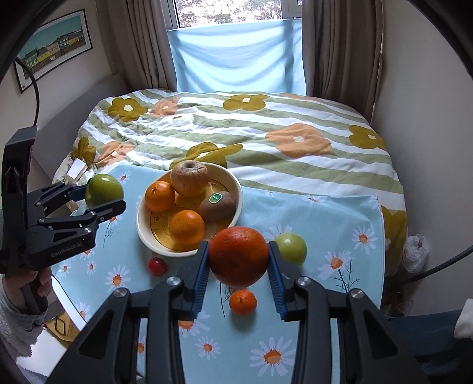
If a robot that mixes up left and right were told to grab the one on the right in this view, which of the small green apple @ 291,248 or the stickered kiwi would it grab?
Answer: the stickered kiwi
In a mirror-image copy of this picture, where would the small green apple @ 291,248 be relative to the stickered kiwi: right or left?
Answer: left
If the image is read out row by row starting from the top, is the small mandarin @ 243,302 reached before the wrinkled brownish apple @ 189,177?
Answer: no
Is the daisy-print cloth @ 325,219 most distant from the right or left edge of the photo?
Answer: left
